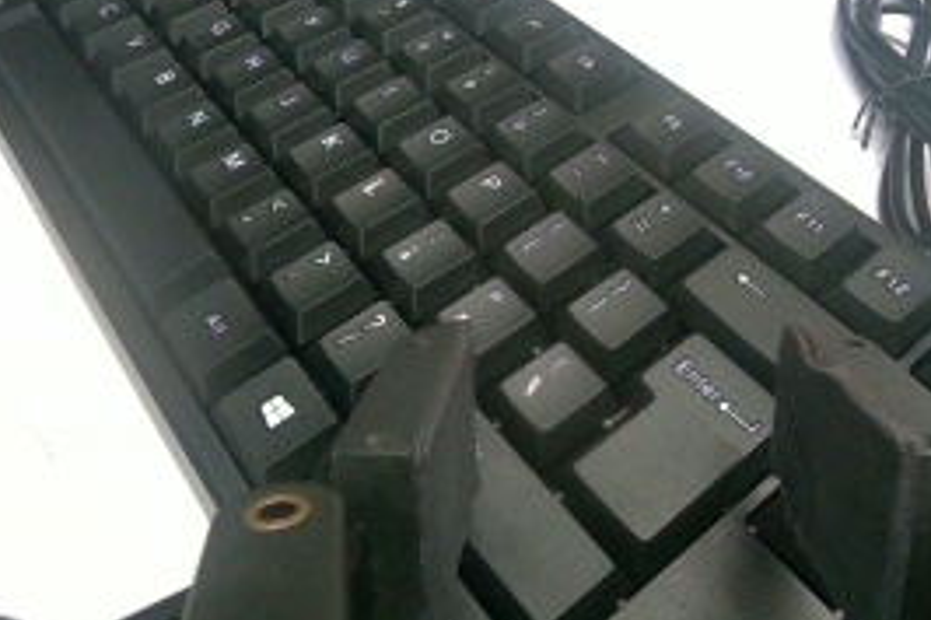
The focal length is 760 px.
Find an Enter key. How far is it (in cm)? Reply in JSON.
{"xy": [670, 471], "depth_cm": 11.9}
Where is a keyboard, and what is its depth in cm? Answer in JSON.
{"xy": [344, 152], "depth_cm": 16.2}
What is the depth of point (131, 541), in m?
0.135
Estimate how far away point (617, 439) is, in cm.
12.2
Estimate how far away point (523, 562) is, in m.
0.112
